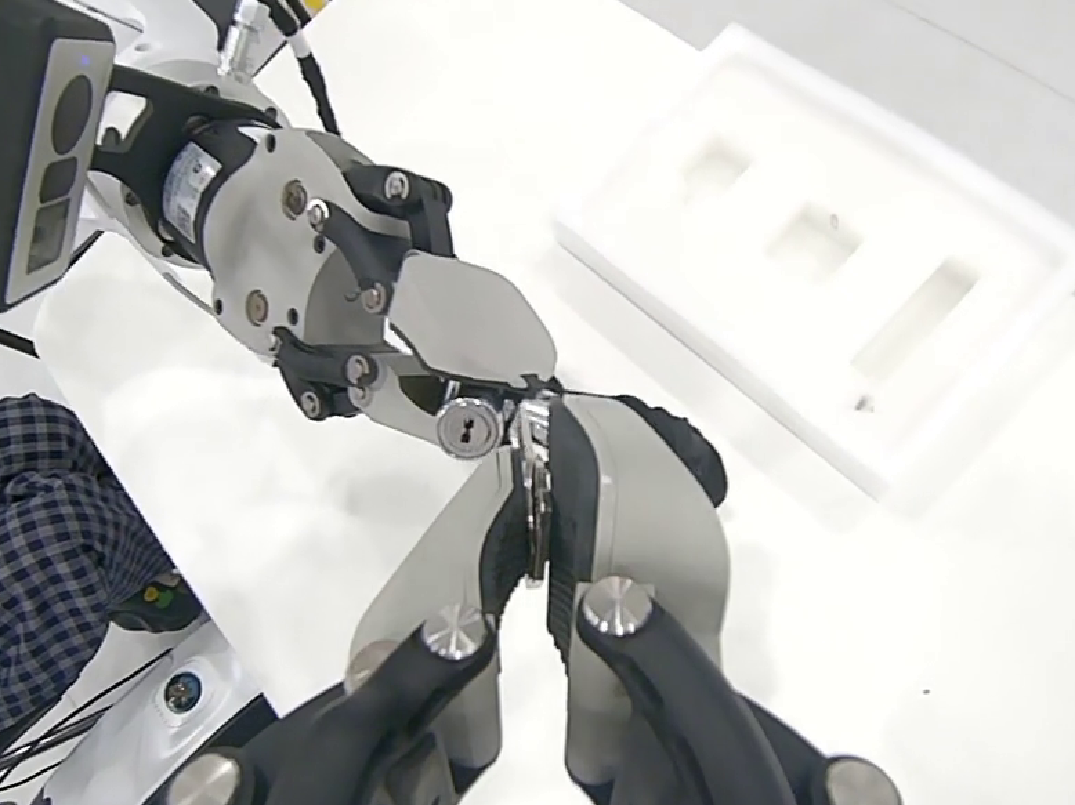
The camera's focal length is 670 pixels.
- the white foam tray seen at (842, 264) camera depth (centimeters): 44
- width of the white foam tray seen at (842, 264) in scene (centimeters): 29
